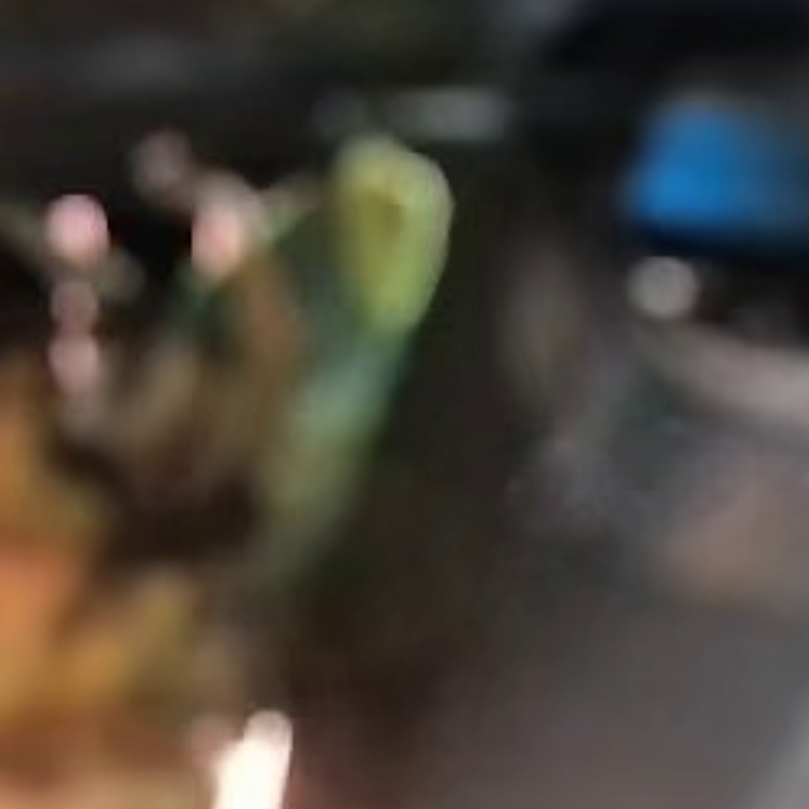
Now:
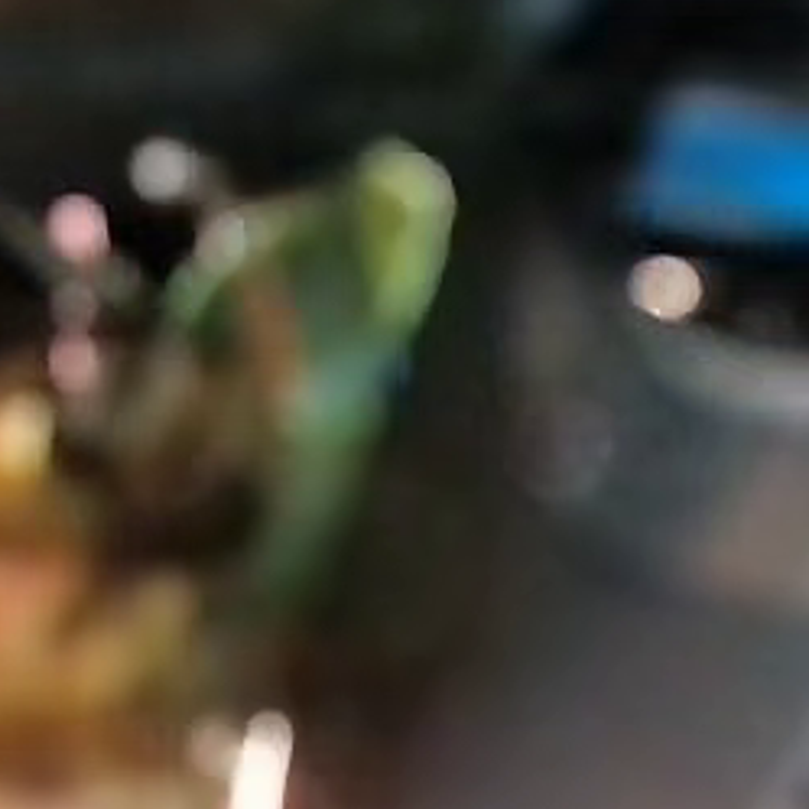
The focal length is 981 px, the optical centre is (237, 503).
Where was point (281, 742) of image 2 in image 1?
moved
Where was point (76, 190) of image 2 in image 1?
on the gripper
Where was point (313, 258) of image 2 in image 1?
on the gripper
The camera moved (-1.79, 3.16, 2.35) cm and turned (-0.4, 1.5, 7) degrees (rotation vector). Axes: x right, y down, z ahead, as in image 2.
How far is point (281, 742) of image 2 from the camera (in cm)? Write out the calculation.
Match in image 1: it moved, so can't triangulate
Depth by eye ~ 7.5 cm
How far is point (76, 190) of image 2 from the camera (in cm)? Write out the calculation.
Match in image 1: it moves with the camera, so can't triangulate
Depth by eye ~ 6.5 cm
